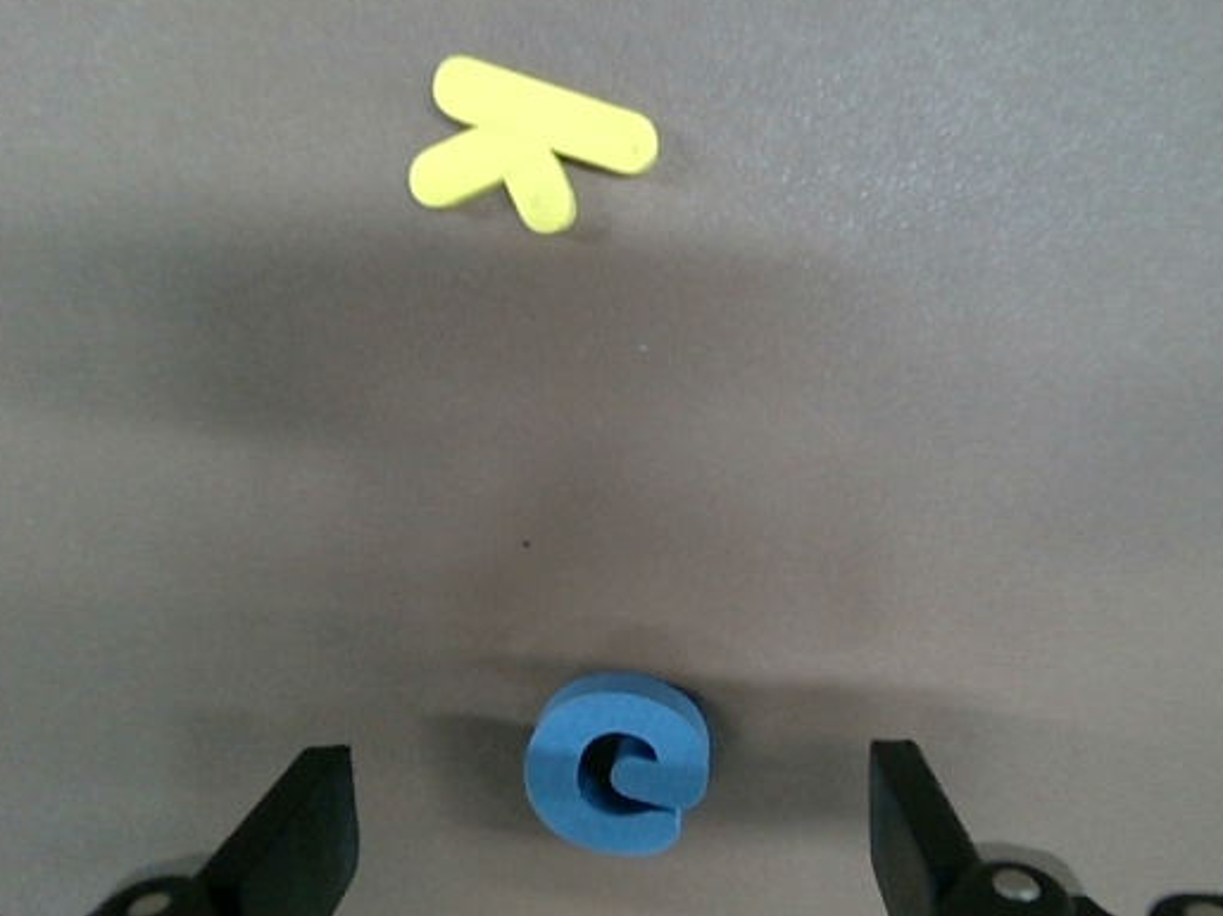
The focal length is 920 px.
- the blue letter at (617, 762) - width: 3.1 centimeters
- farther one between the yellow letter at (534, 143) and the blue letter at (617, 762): the blue letter
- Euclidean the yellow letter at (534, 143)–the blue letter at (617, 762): 10.1 centimeters
